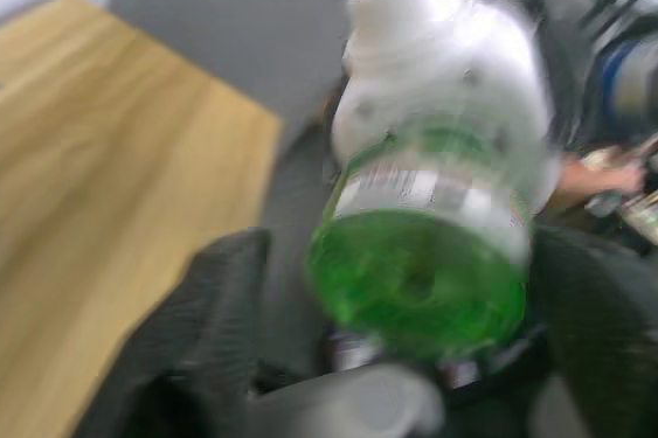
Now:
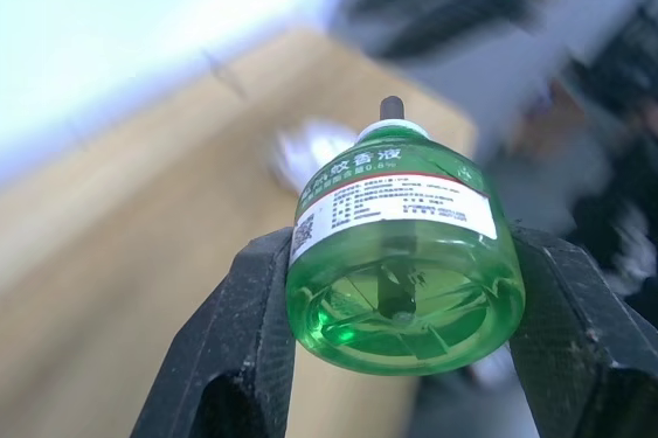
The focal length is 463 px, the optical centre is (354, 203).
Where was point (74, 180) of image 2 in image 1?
out of view
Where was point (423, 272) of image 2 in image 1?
moved
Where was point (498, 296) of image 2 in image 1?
on the gripper
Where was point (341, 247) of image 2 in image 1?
moved
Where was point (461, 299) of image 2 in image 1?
moved
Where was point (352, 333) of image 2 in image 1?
moved
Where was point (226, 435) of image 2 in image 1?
on the gripper
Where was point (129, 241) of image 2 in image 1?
out of view
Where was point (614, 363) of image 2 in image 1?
on the gripper
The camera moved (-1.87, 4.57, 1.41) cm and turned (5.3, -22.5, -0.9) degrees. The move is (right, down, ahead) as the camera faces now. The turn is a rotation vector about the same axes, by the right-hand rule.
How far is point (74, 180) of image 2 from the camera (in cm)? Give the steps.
Same point in image 1: out of view, so can't triangulate
Depth by eye ≈ 31.1 cm
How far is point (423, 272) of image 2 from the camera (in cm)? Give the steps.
Same point in image 1: it moved, so can't triangulate
Depth by eye ≈ 7.0 cm
